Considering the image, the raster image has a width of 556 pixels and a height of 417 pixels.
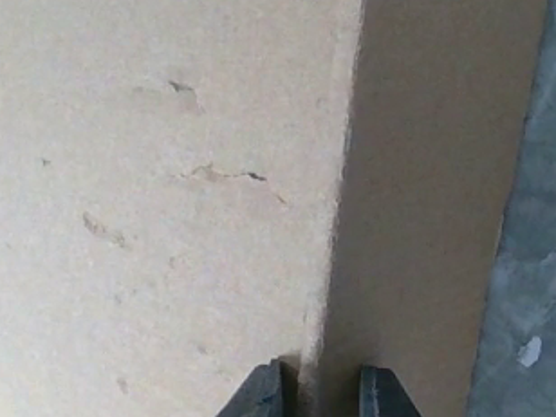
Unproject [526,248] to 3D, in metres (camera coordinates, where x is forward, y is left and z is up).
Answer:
(0.167, -0.054, -0.009)

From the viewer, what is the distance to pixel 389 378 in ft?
0.42

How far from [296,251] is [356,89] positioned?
1.49 inches

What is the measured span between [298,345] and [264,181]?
3.2cm

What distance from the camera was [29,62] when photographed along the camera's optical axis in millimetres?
200

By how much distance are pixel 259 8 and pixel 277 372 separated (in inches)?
2.55

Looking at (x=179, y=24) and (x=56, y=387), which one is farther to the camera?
(x=56, y=387)

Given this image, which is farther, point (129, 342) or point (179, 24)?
point (129, 342)

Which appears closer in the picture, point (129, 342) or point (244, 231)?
point (244, 231)

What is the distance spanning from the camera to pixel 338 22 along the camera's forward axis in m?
0.12

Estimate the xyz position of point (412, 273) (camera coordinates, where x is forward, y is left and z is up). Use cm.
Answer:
(14.6, -2.6, -1.2)

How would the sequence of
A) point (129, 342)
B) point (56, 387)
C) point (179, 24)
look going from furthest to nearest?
point (56, 387) > point (129, 342) > point (179, 24)

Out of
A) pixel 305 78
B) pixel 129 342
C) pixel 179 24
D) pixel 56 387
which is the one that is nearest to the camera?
pixel 305 78

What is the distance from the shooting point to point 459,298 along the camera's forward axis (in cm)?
16.5

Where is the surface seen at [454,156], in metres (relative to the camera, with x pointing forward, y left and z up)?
(0.146, -0.033, 0.010)

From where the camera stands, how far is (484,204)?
161 millimetres

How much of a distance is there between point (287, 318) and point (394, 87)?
0.162ft

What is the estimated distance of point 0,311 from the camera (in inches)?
9.02

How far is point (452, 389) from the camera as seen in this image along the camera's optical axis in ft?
0.57

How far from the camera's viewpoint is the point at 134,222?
18.1 centimetres

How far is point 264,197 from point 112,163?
4.8 cm

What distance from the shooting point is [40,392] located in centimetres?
22.1
